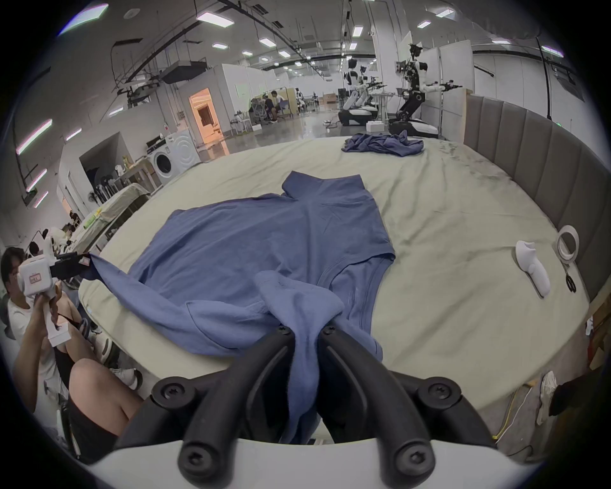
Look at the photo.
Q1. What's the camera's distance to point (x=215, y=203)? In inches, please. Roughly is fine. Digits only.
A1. 20

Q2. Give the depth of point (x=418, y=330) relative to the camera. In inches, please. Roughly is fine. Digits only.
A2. 7

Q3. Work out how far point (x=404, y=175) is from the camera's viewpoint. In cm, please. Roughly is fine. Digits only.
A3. 46

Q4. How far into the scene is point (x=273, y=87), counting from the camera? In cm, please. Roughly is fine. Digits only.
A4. 511

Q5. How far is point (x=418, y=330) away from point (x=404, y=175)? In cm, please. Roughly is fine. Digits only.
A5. 45

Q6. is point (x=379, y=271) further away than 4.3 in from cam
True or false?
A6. true

